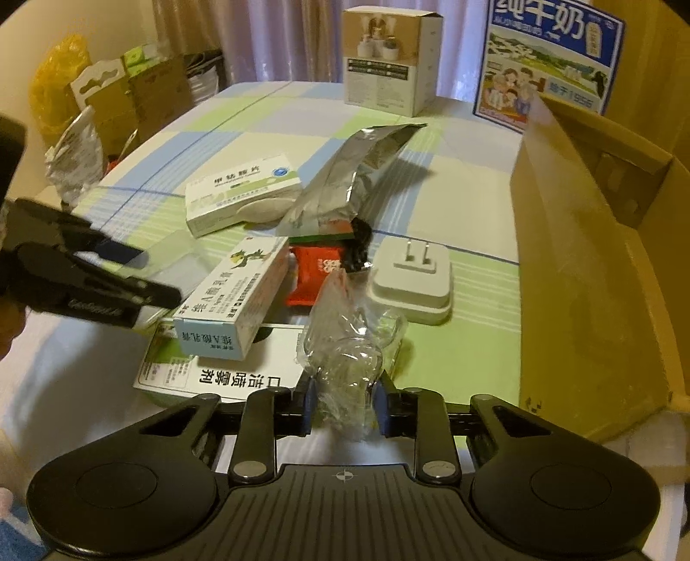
Prompt: What is the depth value of the blue milk carton at 552,65? Reply in plain English.
Response: Depth: 31.9 cm.

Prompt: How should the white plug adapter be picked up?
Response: Grip it by the sides of its white body and avoid pressing on the metal prongs.

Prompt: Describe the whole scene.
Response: A table with a checked cloth in pale green, blue and white holds several small medicine-style boxes, a silver pouch, a red packet and a white plug adapter. A black gripper in the foreground grasps something clear and plastic, while another black gripper reaches in from the left. A large open cardboard box stands on the right, with more boxes and a curtain in the background.

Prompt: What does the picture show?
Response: A black gripper holds a clear plastic item over a table cluttered with small boxes, wrappers and a white plug adapter.

Prompt: Quick sanity check: the white plug adapter at 412,281 more than 11 cm out from the camera?
Response: yes

Prompt: So how far away from us is point 238,143 in this picture? Reply in plain English.
Response: Roughly 41.6 cm from the viewpoint.

Prompt: Please report the distance between the lens and point 526,337. Reply in plain English.
Response: Looks like 20.7 cm.

